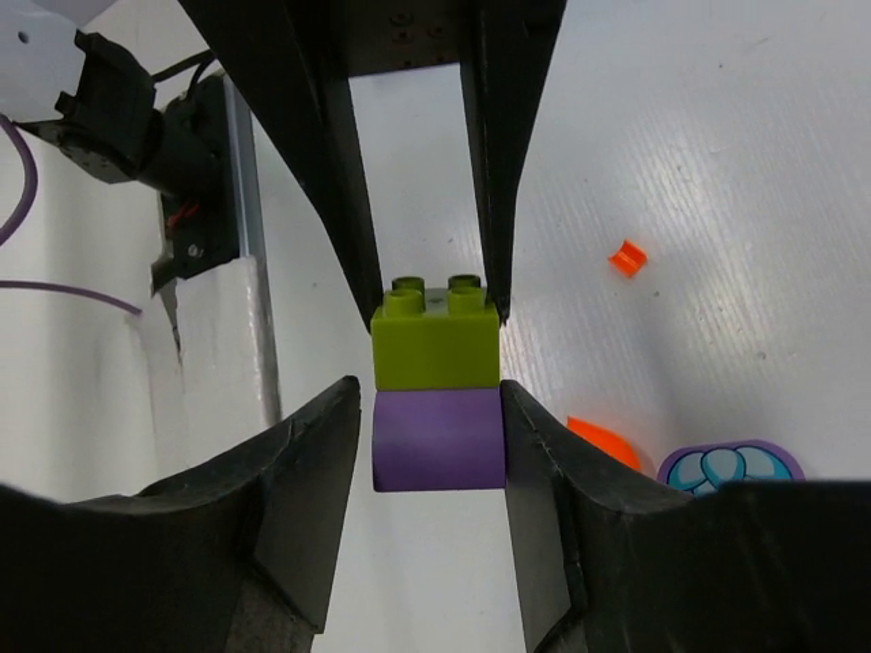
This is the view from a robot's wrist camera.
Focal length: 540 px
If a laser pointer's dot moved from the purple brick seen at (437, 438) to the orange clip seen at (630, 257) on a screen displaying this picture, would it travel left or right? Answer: Right
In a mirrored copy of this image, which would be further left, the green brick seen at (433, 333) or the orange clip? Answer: The orange clip
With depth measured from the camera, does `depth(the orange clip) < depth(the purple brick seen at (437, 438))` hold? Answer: No
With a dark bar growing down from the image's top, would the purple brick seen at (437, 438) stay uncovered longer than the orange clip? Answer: Yes
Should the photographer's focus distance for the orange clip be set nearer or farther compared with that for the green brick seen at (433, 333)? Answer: Farther
